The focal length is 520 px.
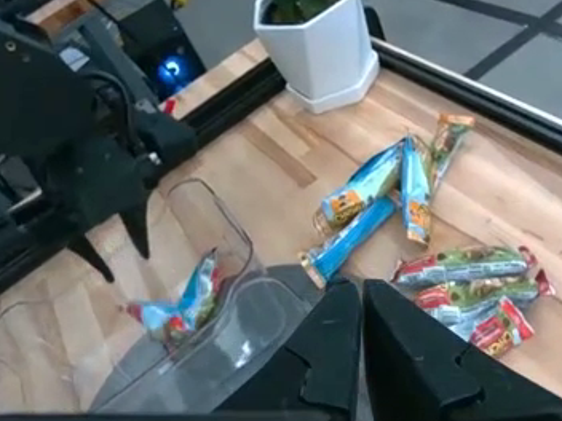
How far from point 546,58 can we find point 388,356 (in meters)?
2.066

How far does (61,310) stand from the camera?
2.153 feet

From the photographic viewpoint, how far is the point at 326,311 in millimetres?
88

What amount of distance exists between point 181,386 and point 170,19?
6.115ft

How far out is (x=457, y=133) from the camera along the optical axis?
55.5 cm

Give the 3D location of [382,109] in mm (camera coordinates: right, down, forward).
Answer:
(131, -130, 662)

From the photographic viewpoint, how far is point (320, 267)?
0.511m

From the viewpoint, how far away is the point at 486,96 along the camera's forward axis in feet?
1.904

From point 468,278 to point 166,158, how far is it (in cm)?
27.5

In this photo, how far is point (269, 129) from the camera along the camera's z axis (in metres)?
0.732

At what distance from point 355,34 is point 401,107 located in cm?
10.7

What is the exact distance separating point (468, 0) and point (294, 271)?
7.042 feet

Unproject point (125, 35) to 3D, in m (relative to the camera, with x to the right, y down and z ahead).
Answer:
(-0.616, -0.698, 2.134)

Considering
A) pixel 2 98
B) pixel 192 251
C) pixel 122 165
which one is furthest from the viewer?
pixel 192 251

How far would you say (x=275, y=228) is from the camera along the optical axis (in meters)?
0.598

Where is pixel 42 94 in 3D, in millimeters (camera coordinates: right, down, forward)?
(-135, -66, 307)

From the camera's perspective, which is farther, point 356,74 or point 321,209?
point 356,74

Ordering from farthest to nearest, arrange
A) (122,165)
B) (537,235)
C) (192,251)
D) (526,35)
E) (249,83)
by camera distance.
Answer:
(526,35) > (249,83) > (192,251) > (537,235) > (122,165)

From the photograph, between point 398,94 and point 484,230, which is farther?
point 398,94

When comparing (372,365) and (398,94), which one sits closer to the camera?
(372,365)

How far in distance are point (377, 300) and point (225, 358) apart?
0.438 metres

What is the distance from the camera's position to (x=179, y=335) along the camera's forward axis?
1.717ft

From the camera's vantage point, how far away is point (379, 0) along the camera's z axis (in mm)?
2572
